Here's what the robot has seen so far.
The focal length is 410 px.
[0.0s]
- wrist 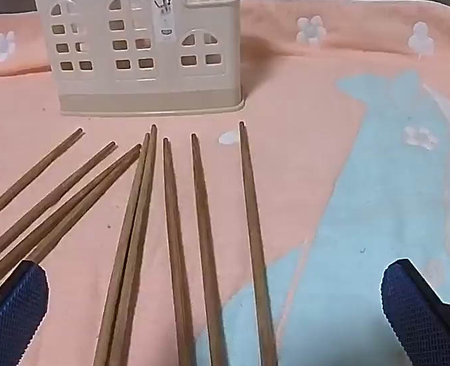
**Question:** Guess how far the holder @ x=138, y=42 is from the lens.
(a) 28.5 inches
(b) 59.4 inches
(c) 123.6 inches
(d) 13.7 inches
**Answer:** d

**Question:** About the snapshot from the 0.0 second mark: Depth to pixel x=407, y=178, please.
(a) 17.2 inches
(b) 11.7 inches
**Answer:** b

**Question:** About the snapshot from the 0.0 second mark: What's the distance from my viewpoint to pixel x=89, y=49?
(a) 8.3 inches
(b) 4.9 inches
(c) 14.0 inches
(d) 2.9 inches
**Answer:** c

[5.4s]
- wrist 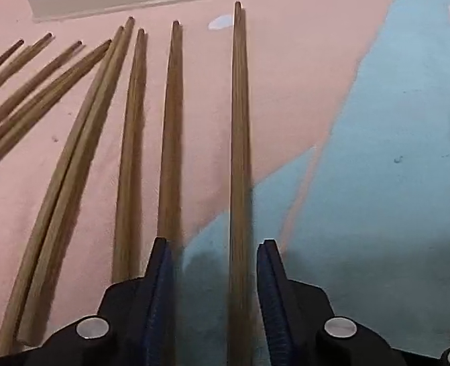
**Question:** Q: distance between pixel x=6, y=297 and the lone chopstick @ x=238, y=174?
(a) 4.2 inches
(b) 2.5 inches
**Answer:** a

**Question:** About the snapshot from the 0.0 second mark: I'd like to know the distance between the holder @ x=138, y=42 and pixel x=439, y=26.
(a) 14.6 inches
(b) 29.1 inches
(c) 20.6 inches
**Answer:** a

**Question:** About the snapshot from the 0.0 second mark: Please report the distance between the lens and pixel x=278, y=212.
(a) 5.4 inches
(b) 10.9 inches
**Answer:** b

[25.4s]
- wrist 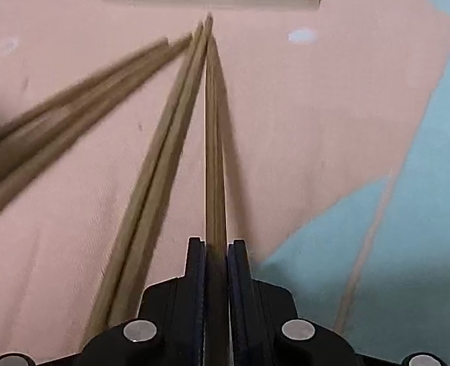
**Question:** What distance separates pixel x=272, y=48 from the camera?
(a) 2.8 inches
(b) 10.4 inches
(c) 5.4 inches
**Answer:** b

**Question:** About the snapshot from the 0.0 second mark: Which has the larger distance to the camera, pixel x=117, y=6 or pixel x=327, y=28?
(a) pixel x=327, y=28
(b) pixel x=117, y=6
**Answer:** a

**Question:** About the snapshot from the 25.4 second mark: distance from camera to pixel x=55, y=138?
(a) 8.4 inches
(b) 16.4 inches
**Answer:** a

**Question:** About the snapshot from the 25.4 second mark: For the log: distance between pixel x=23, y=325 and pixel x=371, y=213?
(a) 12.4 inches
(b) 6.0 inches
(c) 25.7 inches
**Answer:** b

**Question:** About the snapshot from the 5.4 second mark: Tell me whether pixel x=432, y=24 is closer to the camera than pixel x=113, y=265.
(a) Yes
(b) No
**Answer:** b

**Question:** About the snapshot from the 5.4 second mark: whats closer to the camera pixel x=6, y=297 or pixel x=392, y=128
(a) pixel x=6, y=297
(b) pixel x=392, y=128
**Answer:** a

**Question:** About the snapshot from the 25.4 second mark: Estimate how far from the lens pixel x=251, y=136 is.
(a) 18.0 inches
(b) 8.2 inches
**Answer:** b

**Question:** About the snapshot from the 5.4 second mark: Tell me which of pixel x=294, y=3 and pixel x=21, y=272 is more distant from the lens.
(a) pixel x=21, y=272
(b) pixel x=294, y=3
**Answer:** b

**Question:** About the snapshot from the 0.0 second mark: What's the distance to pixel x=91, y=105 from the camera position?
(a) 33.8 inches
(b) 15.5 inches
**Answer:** b

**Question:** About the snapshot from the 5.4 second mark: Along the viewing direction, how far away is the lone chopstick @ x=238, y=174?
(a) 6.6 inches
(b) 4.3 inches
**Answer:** a

